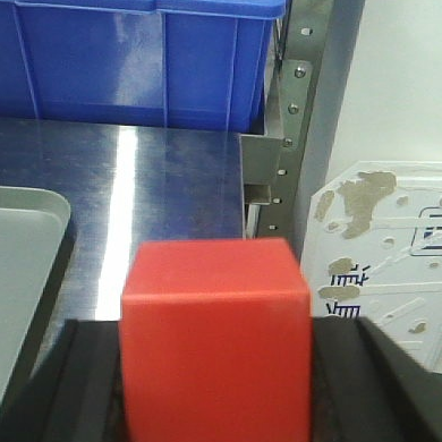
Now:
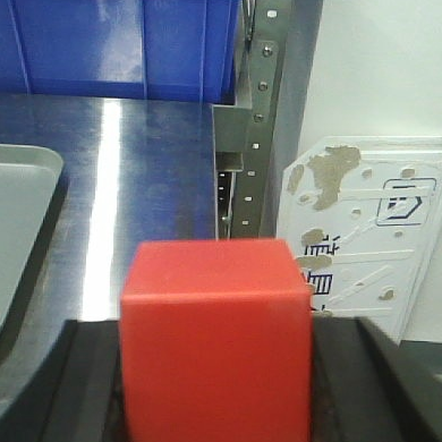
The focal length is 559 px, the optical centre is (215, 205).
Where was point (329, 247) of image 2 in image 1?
[358, 277]
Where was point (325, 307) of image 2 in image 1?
hidden
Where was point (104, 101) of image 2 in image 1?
[120, 129]
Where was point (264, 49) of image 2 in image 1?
[297, 69]
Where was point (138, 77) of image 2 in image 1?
[159, 102]
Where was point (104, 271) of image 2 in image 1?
hidden
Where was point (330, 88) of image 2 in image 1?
[365, 110]
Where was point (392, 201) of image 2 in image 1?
[428, 230]
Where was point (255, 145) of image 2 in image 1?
[281, 171]
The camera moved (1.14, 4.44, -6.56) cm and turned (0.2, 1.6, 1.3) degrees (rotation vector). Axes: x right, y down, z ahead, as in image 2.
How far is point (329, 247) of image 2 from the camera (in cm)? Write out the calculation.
In image 1: (358, 277)
Lens distortion: small
Corrected for the turn = (358, 277) rotated by (-0.2, -1.6, -1.3) degrees = (343, 275)
Shift in y = 275 - 247 = 28 px
Pixels from centre = 275 - 205 = 70 px
Depth = (focal length * move down - pixels from centre * move ahead) / shift = (559 * 4.44 - 70 * (-6.56)) / 28 = (2481.96 - (-459.2)) / 28 = 2941.16 / 28 = 105.0 cm
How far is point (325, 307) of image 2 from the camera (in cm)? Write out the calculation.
In image 1: hidden, so can't triangulate
Depth by eye ≈ 111.2 cm
